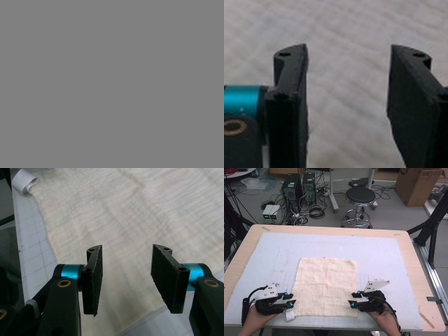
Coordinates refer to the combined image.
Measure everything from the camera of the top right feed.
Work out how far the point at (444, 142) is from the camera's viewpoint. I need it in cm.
7.3
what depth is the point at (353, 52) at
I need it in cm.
16.0
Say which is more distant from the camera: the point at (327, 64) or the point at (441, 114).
point at (327, 64)
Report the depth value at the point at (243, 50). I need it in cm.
15.1
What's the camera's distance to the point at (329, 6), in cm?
17.3
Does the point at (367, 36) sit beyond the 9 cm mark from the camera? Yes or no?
yes
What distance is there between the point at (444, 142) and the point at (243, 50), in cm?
10.5
